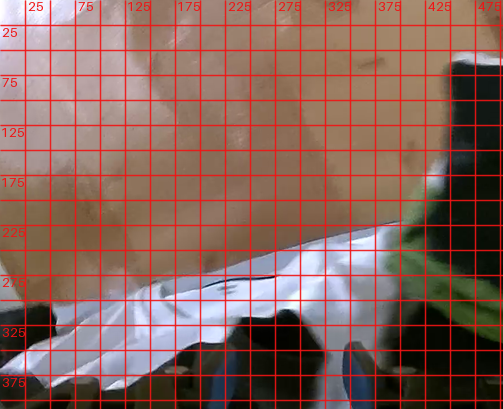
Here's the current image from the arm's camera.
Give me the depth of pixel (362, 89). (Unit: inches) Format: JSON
{"result_in": 13.2}
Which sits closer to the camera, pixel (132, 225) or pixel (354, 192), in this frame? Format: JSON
{"result": "pixel (354, 192)"}
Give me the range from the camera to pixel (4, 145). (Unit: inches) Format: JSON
{"result_in": 20.2}
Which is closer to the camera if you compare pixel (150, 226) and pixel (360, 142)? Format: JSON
{"result": "pixel (360, 142)"}
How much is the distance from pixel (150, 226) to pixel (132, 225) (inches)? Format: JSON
{"result_in": 1.1}
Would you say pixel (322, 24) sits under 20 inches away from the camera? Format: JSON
{"result": true}
